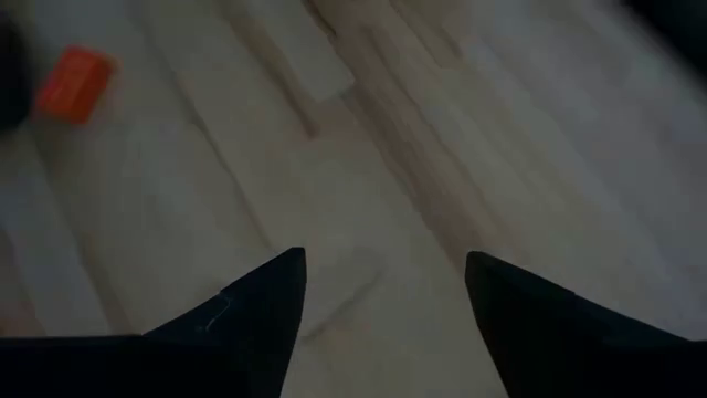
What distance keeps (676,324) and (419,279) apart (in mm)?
190

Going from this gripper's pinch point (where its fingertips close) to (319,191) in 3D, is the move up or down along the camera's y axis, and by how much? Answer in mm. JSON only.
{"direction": "up", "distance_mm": 26}

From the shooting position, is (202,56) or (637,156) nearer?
(637,156)

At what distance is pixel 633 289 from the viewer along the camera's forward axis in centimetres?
26.8

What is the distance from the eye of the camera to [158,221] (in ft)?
0.967

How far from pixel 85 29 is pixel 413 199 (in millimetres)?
357

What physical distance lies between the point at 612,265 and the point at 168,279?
0.346 m

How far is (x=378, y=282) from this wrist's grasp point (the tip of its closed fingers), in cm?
17.3

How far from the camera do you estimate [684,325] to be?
0.261 meters

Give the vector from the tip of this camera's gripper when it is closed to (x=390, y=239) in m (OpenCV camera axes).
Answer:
(0.016, 0.012, 0.175)

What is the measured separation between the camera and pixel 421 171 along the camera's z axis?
0.297 meters

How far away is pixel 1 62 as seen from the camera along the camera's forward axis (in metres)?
0.312

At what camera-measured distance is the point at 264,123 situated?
1.028 ft

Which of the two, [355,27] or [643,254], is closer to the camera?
[643,254]

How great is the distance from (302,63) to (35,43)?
26.2 cm

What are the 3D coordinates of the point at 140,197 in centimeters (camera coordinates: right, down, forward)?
(-18.2, -0.3, 30.1)

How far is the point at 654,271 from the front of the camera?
271 mm

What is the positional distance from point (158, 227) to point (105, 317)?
0.259ft

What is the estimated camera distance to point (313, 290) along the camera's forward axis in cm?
27.6

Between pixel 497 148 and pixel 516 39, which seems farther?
pixel 516 39

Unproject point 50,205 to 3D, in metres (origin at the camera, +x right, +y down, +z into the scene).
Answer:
(-0.261, 0.004, 0.302)

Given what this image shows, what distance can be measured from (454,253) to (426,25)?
8.30 inches

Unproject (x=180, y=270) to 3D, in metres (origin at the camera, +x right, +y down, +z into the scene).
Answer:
(-0.140, 0.056, 0.284)

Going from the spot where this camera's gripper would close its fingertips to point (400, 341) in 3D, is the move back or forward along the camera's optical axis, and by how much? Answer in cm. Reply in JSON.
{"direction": "forward", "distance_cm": 15.6}

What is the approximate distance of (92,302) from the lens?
280mm
